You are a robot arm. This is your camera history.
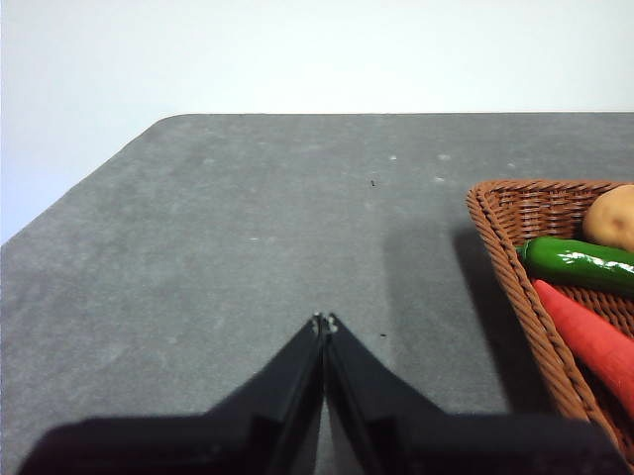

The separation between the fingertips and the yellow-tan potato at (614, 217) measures 28.9 cm.
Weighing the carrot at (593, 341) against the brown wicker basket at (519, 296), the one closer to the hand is the brown wicker basket.
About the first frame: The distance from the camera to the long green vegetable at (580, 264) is 31.5 cm.
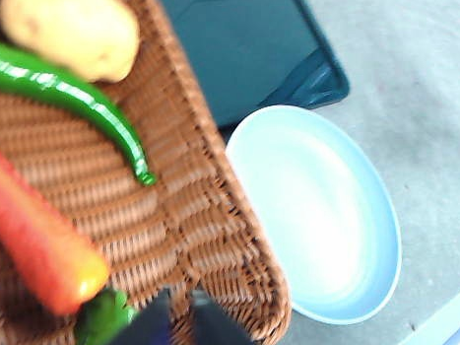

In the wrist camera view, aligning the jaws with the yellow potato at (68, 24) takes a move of 7.2 cm left and 8.2 cm up.
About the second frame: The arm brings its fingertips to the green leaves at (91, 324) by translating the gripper 4.9 cm left, 6.7 cm down and 9.5 cm forward.
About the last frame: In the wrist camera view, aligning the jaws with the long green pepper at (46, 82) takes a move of 8.8 cm left and 4.8 cm up.
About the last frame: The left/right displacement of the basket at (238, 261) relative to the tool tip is 3.7 cm right.
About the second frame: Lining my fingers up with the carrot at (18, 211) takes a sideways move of 9.0 cm left.
